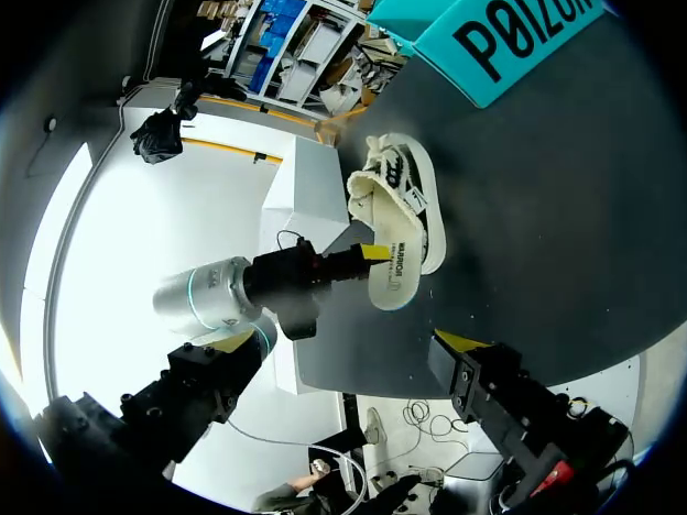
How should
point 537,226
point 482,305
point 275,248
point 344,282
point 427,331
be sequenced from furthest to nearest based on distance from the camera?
1. point 275,248
2. point 344,282
3. point 427,331
4. point 482,305
5. point 537,226

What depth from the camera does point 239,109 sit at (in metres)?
1.769

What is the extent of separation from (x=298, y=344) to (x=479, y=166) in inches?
28.26

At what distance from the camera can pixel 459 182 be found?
0.969 ft

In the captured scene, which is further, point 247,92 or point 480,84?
point 247,92

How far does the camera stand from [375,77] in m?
1.379

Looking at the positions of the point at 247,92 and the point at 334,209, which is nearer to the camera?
the point at 334,209

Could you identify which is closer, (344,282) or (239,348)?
(239,348)

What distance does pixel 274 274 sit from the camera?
28.1cm

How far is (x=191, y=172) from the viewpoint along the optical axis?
1515 millimetres

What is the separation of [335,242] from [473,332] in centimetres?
41.8

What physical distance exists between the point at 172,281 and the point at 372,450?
1.896 m

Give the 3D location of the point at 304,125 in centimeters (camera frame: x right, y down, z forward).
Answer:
(-42.0, -139.2, 216.5)

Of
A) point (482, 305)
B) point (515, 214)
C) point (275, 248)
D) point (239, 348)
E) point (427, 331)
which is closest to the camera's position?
point (239, 348)

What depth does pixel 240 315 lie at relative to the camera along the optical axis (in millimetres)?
280

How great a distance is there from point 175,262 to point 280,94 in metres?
1.799

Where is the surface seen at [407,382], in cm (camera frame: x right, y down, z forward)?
(10.3, 20.3, 32.8)

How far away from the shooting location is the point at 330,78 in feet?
6.335

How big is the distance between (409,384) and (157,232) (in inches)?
70.94

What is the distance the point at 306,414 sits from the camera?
148.7cm

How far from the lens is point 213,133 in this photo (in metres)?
1.632

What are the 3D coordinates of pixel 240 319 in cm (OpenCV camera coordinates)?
(-14.0, 8.5, 28.8)

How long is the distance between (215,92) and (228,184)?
2.858 ft
